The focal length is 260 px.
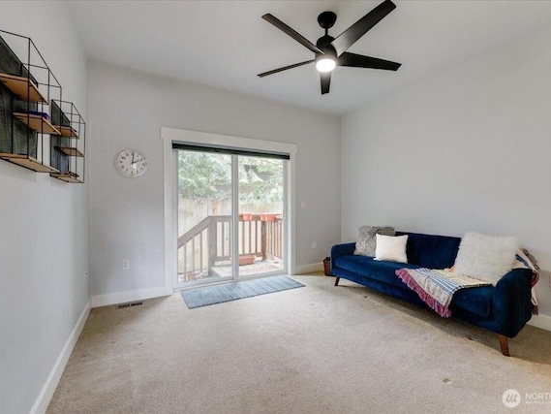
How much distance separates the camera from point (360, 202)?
4.35 metres

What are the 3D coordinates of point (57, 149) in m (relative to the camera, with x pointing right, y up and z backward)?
(-1.51, 0.40, -1.89)

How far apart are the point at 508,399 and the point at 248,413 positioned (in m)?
1.52

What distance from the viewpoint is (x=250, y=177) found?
13.5 ft

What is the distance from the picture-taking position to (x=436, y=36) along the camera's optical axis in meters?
2.48

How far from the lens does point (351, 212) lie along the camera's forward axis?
4.54 m

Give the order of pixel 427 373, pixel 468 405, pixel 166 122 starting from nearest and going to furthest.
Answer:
pixel 468 405, pixel 427 373, pixel 166 122

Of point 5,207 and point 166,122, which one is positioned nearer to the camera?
point 5,207

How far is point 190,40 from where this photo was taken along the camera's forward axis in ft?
8.66

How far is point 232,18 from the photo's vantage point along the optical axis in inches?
91.8

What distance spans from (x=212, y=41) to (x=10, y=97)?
1897 mm

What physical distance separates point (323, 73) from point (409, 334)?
2532 mm

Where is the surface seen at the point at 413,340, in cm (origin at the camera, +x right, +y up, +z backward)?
(116, -112, -217)

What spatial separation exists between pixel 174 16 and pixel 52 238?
2014 millimetres

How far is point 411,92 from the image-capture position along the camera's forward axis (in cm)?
354

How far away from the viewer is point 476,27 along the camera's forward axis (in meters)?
2.35

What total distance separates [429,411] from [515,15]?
3116mm

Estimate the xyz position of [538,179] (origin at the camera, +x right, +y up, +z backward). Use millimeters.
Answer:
(2465, 254, -2374)

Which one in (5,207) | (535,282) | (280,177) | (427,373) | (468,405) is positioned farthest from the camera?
(280,177)

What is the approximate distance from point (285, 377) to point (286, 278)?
7.56ft

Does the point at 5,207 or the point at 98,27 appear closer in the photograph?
the point at 5,207

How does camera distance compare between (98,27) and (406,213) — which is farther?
(406,213)

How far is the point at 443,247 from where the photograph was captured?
2.90m
